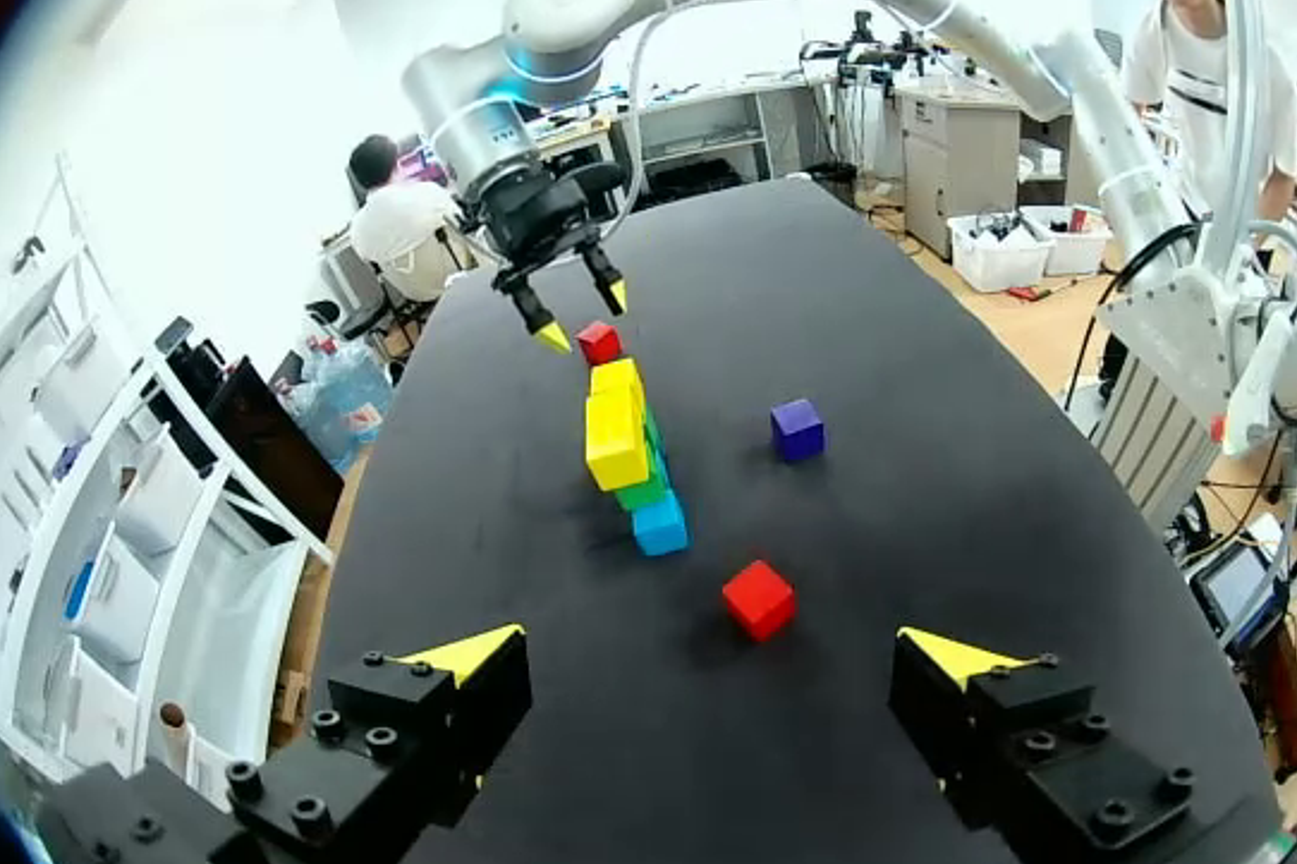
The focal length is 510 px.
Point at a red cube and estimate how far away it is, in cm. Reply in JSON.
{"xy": [762, 601], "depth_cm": 27.2}
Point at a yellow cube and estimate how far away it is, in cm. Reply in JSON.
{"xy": [613, 427], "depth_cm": 30.3}
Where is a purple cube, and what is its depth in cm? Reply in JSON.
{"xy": [798, 427], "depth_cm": 35.6}
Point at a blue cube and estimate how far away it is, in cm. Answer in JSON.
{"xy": [661, 530], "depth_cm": 32.2}
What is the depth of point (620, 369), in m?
0.343
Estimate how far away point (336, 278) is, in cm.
226.1
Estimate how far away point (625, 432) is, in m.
0.298
